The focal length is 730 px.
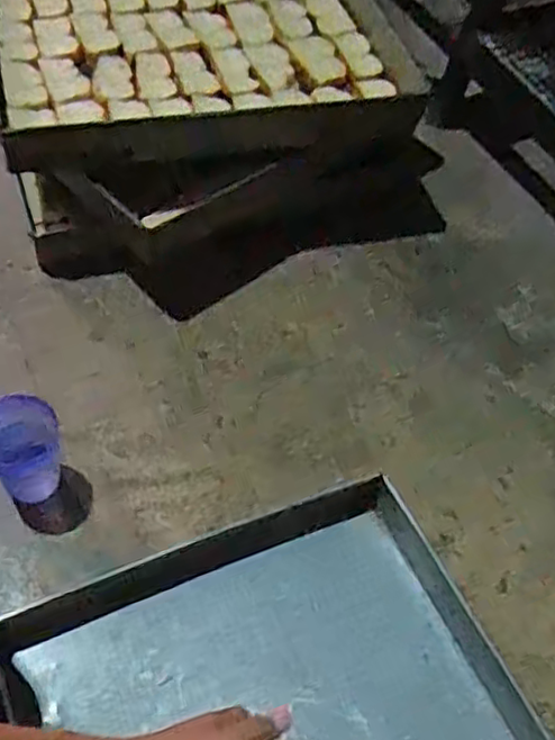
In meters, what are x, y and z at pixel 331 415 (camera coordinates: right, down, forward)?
(0.060, 0.053, 0.840)

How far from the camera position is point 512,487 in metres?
0.82

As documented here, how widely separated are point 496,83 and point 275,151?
45.5 centimetres

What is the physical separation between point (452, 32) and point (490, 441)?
0.62 m

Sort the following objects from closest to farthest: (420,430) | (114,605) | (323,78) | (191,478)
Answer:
(114,605) < (191,478) < (420,430) < (323,78)

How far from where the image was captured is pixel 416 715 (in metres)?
0.67

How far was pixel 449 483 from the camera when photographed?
80.9 cm

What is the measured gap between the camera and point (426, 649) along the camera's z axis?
0.70 m

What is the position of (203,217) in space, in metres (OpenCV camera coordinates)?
(-0.097, -0.196, 0.944)

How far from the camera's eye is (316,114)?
86.0 centimetres

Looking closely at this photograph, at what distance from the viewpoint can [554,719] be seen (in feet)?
2.29

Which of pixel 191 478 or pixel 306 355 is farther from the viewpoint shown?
pixel 306 355

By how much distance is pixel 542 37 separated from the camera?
1.11 m

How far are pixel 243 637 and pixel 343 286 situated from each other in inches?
18.32

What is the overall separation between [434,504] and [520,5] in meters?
0.72

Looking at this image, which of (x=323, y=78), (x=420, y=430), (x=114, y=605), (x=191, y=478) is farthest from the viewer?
(x=323, y=78)

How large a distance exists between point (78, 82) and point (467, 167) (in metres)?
0.56

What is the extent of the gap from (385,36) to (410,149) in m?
0.17

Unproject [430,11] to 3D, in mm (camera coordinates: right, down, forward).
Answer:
(216, -514, 1105)

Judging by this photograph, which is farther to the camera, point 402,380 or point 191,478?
point 402,380

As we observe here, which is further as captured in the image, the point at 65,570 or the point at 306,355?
the point at 306,355

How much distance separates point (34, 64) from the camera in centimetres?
89.0

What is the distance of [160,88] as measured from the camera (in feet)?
3.00
